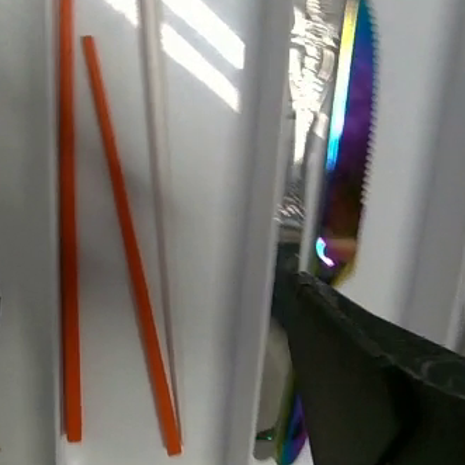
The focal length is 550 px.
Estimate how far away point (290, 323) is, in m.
0.147
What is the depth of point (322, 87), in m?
0.223
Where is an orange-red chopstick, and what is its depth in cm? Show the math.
Location: (134, 257)
Endpoints: (86, 36), (175, 454)
Apparent span = √((175 − 86)² + (454 − 36)²) = 427 px
Physical span ≈ 19.2 cm
Distance = focal length × physical span ÷ apparent span = 550 × 19.2 ÷ 427 = 24.7 cm
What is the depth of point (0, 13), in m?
0.204
